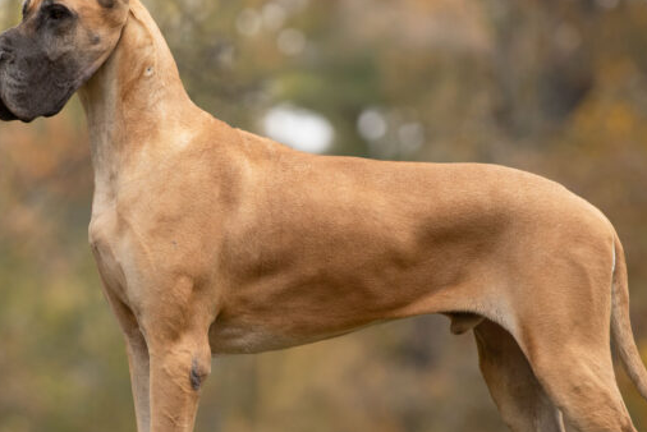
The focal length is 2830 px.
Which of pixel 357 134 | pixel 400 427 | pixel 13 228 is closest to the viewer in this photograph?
pixel 13 228

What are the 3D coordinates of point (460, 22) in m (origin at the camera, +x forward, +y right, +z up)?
(67.90, 3.29, 4.63)

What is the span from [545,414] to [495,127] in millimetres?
42357

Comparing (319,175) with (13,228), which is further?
(13,228)

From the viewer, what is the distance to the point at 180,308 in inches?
562

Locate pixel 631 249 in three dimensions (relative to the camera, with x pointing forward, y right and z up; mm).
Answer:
(48921, 5291, -584)

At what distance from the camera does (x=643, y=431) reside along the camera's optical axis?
4549 centimetres

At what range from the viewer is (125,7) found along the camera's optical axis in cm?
1464

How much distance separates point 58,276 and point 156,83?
54.5 metres

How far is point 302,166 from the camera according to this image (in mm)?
15333

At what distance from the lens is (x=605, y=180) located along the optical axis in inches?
1849

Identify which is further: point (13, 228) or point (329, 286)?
point (13, 228)

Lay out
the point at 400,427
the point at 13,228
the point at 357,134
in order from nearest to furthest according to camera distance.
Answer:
the point at 13,228 < the point at 400,427 < the point at 357,134

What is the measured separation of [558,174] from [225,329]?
33277 mm

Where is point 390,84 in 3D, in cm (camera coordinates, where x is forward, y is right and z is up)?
(6978, 165, 323)

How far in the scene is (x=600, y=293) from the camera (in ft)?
49.4

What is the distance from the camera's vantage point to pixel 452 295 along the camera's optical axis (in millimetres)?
15110

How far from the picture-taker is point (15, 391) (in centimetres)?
4692

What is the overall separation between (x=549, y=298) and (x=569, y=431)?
28667 millimetres

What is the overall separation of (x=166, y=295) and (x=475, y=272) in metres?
1.87

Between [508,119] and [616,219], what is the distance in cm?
1367

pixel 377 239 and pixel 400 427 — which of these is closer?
pixel 377 239

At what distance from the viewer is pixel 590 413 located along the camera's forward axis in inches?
581
